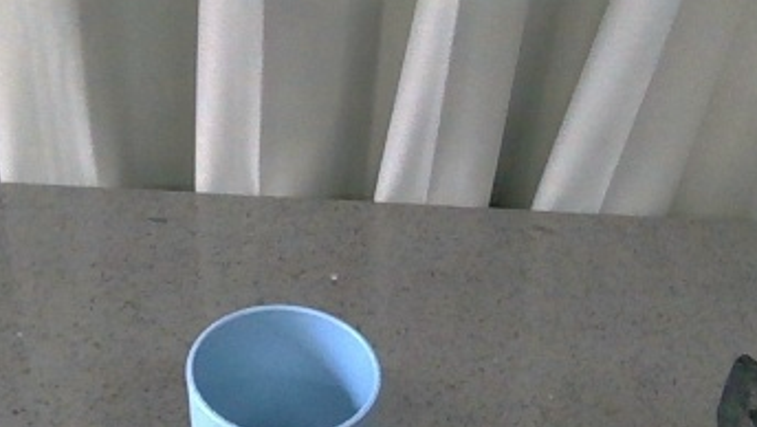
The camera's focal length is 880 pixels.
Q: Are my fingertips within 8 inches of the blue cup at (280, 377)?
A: No
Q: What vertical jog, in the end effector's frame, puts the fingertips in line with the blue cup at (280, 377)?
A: Down by 7.9 inches
